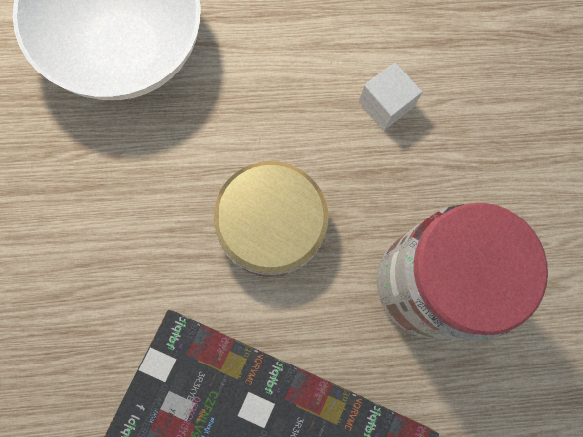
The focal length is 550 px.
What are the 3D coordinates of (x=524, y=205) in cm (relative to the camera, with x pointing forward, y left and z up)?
(45.2, -19.3, 1.1)

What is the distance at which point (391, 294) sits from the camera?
38.4 cm

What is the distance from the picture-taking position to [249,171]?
0.413 m

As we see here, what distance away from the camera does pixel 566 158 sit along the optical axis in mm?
461

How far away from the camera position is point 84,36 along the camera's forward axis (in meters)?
0.461

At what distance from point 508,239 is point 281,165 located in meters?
0.172

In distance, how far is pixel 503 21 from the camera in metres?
0.484

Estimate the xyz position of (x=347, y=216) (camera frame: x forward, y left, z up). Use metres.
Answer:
(0.445, -0.045, 0.002)

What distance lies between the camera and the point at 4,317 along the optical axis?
0.420 meters

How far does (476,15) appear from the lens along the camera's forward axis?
1.589 ft

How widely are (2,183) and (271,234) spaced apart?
0.218m

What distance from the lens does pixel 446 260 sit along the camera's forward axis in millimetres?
320

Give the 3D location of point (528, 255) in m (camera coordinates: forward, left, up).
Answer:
(0.322, -0.140, -0.022)

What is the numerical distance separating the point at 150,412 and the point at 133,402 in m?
0.014

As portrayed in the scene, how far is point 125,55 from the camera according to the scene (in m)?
0.461
